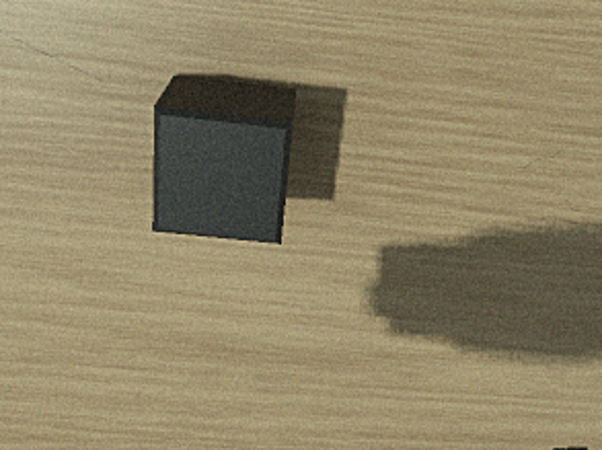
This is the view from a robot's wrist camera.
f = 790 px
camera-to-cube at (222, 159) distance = 17.1 centimetres
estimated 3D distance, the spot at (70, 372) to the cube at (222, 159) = 9.5 centimetres
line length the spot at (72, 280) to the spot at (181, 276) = 2.9 centimetres
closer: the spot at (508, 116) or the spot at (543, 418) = The spot at (508, 116)
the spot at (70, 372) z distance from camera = 22.9 centimetres
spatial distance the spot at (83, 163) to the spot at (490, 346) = 12.1 centimetres
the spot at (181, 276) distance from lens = 21.5 centimetres
